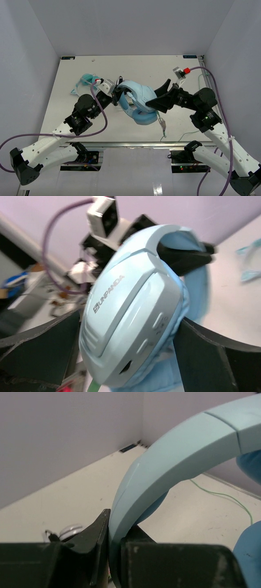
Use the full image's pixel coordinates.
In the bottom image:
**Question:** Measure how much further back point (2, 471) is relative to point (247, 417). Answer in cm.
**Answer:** About 48.0 centimetres

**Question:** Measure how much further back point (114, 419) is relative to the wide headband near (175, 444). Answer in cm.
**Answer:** About 70.5 centimetres

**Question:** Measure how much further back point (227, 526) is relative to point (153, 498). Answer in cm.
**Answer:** About 46.4 centimetres

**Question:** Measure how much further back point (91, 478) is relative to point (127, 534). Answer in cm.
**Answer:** About 63.5 centimetres

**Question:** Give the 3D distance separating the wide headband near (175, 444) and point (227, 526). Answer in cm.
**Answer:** About 55.8 centimetres

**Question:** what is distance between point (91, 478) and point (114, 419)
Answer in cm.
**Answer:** About 28.5 centimetres

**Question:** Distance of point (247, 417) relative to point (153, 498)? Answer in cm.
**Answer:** About 4.6 centimetres

